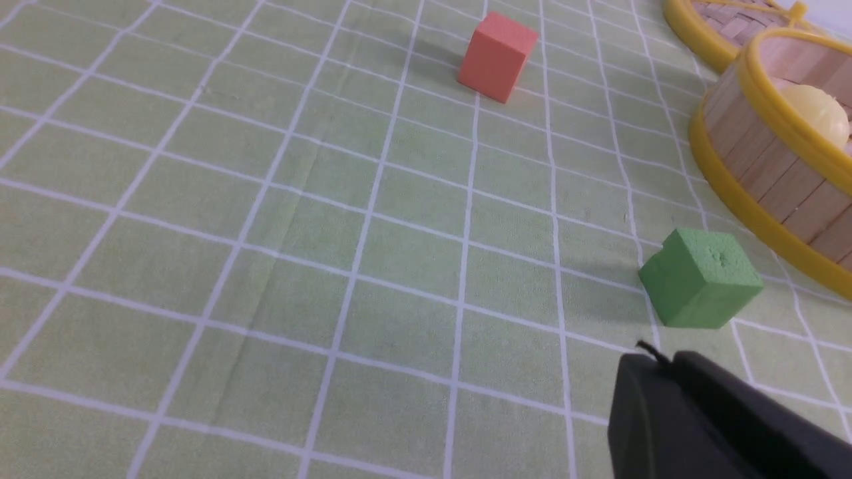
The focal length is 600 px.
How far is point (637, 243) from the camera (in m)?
0.326
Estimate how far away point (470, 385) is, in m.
0.232
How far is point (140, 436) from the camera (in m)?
0.184
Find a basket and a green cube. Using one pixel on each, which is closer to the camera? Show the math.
Basket: pixel (765, 165), depth ≈ 35.7 cm
Green cube: pixel (701, 279), depth ≈ 27.0 cm
Compare the depths: 27.0 < 35.7
Answer: green cube
